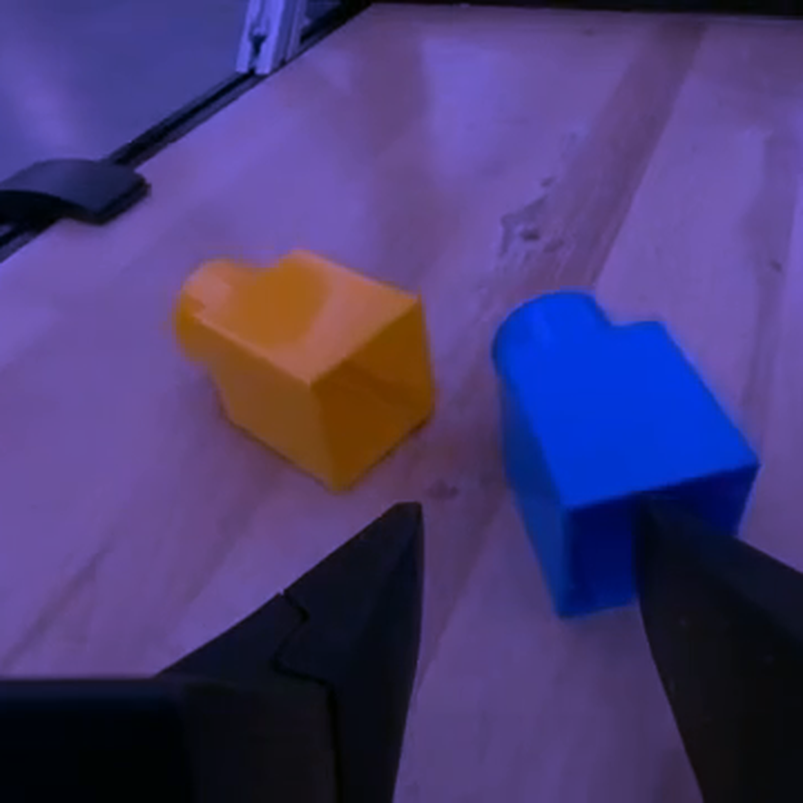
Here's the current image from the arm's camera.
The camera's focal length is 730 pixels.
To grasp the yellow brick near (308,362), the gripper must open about 0.043 m.
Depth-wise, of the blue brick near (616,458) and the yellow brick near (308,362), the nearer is the blue brick.
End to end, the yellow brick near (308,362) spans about 0.062 m.
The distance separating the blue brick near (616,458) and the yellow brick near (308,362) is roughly 0.059 m.
